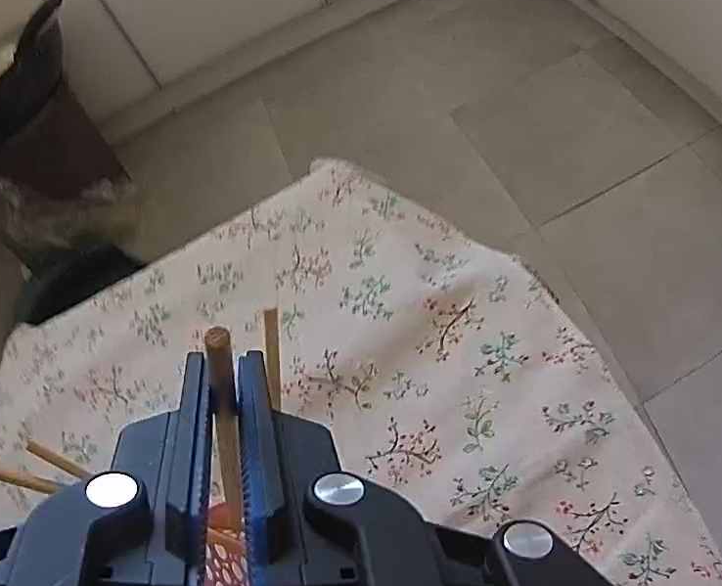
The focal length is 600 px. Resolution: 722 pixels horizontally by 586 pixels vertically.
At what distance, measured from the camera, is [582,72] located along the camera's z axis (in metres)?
0.960

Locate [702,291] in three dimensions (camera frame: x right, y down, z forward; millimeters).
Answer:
(449, 10, 694)

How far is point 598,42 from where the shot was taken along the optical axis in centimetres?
98.9

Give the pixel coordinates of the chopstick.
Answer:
[219, 362]

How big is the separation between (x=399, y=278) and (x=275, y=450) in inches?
16.58

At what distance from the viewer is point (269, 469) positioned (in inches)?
3.49

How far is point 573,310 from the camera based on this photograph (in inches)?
29.29

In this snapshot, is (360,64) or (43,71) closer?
(43,71)

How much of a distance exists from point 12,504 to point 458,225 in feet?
2.228

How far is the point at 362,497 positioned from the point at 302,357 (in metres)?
0.417

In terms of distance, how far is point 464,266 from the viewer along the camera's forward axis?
51.6cm

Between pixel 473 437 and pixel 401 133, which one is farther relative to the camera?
pixel 401 133

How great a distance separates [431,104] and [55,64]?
2.156 ft

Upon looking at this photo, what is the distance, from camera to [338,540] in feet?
0.260

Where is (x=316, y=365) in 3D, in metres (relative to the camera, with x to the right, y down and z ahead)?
(-0.035, 0.058, 0.485)

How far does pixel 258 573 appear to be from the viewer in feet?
0.240

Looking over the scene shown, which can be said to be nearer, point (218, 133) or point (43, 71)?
point (43, 71)

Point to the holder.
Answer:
(227, 572)

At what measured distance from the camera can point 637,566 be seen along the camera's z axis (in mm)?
338
